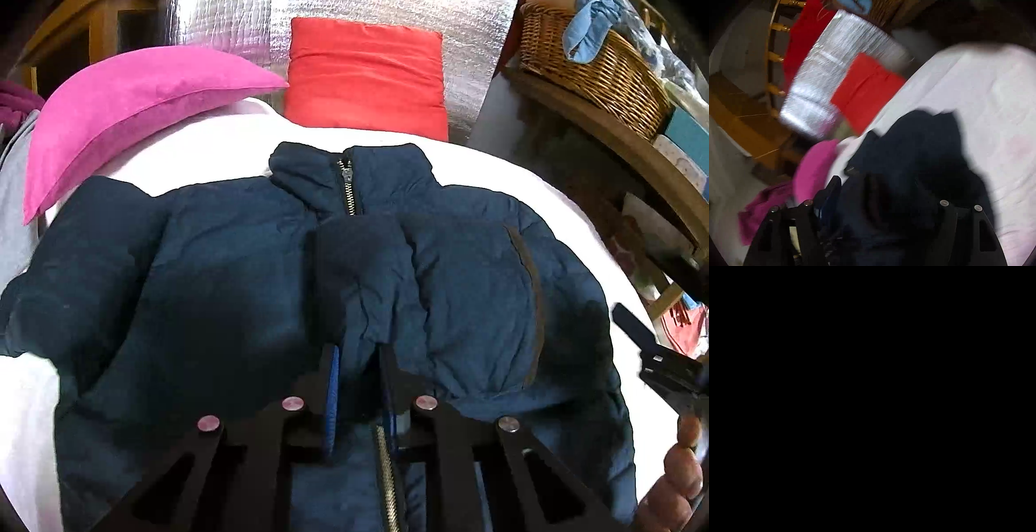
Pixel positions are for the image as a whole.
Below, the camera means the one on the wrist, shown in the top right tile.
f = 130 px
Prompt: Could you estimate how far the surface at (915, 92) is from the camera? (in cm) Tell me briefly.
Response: The surface at (915, 92) appears at a camera distance of 37.6 centimetres.

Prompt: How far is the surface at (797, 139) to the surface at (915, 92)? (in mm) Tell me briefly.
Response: The surface at (915, 92) lies at a distance from the surface at (797, 139) of about 954 millimetres.

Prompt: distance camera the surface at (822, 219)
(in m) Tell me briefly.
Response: The distance from the camera to the surface at (822, 219) is 0.066 metres.

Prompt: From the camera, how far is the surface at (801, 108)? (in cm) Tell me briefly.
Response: The surface at (801, 108) sits 78.9 centimetres from the camera.

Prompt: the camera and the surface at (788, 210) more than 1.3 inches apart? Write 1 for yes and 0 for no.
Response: 1

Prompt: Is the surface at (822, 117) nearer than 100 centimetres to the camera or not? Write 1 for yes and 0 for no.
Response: 1

